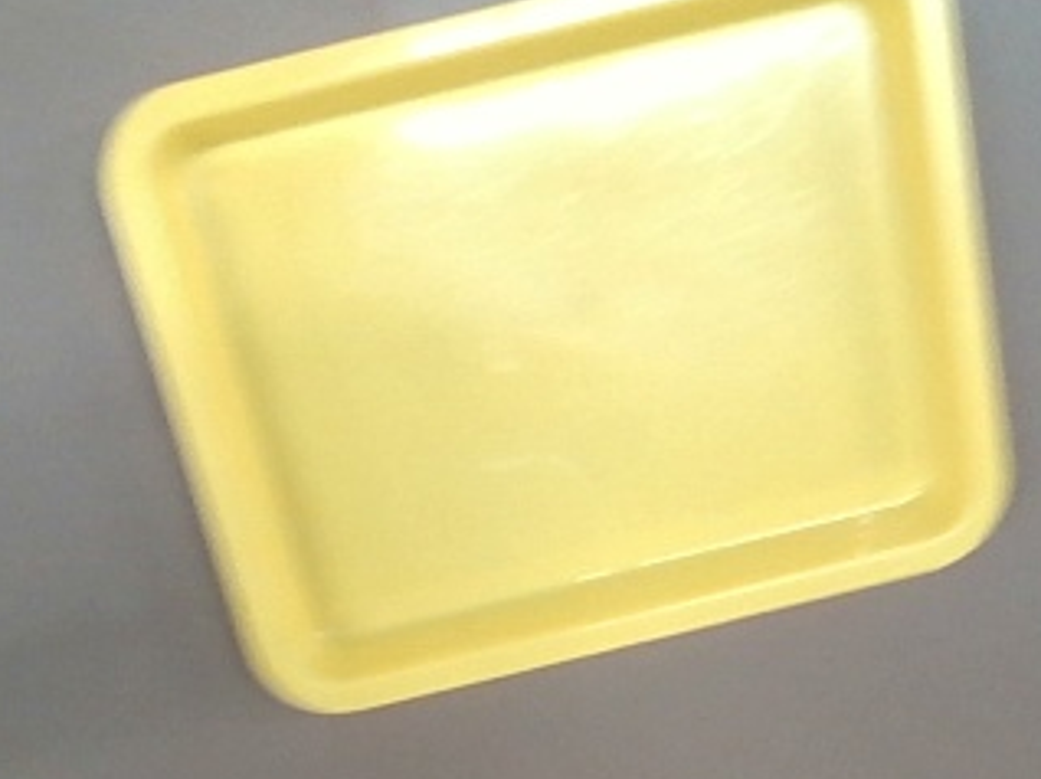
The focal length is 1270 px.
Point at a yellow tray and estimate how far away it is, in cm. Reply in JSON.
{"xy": [567, 312], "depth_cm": 53.3}
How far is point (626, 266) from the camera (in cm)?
52.9
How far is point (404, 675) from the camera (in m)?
0.550
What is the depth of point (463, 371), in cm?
53.8
